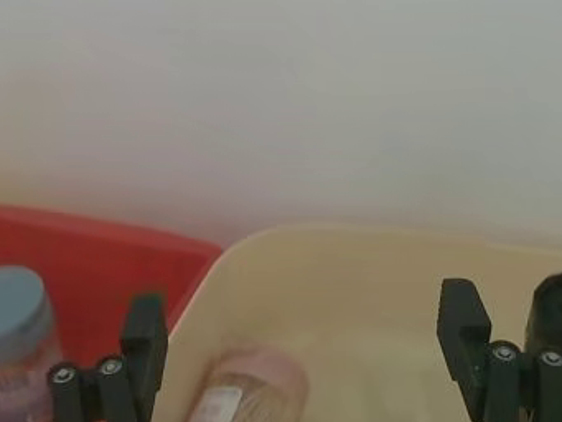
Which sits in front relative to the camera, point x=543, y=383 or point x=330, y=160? Going with point x=543, y=383.
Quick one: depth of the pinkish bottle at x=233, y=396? About 32cm from the camera.
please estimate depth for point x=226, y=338 Roughly 35cm from the viewpoint.
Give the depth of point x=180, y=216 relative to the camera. Somewhere near 41cm.
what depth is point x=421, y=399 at Maybe 35cm.
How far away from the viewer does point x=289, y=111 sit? I'd estimate 33cm.
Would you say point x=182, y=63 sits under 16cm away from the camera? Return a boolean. false
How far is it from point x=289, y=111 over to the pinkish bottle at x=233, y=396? Roughly 15cm in a straight line.
